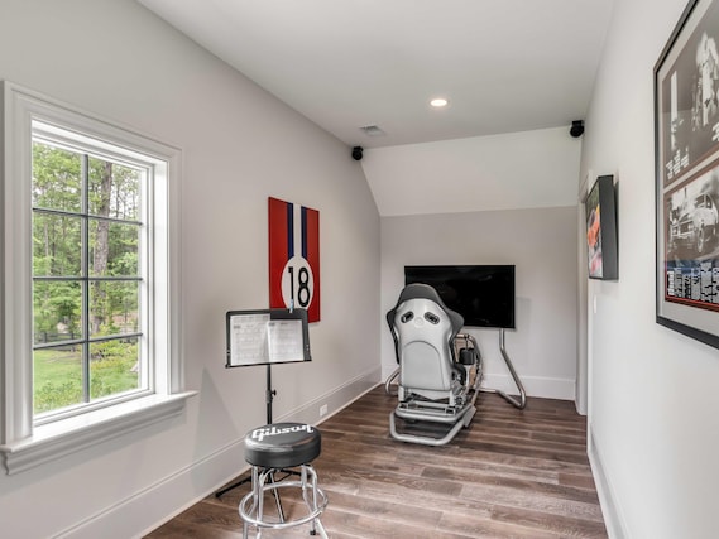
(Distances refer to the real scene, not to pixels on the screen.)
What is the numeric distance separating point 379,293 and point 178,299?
328 centimetres

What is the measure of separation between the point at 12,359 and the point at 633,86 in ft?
8.87

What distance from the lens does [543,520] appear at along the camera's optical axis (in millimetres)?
2432

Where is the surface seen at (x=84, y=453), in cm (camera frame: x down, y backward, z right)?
(83, -211, -124)

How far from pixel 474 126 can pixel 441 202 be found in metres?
1.18

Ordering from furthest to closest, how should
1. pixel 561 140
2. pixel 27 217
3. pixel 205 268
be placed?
pixel 561 140
pixel 205 268
pixel 27 217

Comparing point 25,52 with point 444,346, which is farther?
point 444,346

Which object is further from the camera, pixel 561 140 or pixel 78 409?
pixel 561 140

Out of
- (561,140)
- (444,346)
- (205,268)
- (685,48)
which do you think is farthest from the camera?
(561,140)

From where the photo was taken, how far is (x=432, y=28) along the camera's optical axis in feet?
8.45

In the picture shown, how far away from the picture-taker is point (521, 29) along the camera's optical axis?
8.43 ft

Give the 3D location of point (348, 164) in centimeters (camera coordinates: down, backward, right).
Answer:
(-111, -485, -12)

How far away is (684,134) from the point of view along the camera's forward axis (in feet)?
3.71

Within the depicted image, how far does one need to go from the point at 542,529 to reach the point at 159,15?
339 cm

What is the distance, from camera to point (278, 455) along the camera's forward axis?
6.86 feet

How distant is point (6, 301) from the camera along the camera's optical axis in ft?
5.92

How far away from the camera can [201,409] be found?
9.21ft

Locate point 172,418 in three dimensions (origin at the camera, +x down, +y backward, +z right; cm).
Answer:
(83, -258, -104)

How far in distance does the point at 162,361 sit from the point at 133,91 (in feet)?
4.71

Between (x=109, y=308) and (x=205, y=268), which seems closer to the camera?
(x=109, y=308)

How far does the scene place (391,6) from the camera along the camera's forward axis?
237 centimetres

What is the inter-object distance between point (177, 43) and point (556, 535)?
3343 millimetres

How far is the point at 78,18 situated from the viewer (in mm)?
2116
